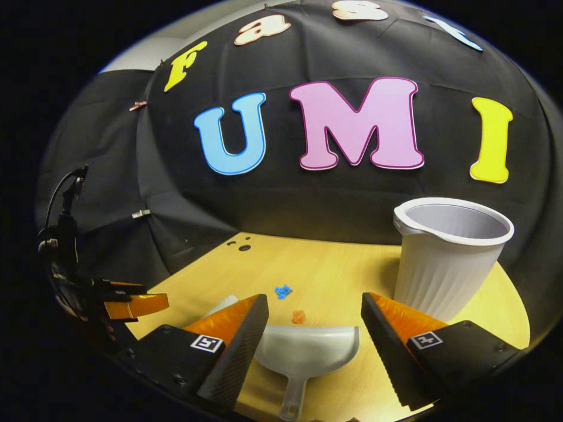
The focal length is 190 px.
Please tell me the depth of the point at x=287, y=197 as seen from the camera.
1. 42.3 centimeters
2. 147.4 centimeters
3. 64.1 centimeters
4. 97.2 centimeters
3.
Would you say the point at x=376, y=238 or the point at x=360, y=108 is farther from the camera?
1. the point at x=376, y=238
2. the point at x=360, y=108
1.
What distance is the point at x=325, y=177 from the camera at?
1. 115.8 centimeters
2. 26.1 centimeters
3. 243.6 centimeters
4. 55.0 centimeters
4.
distance camera the point at x=321, y=173
1. 29.4 centimeters
2. 15.8 centimeters
3. 55.0 centimeters
3.
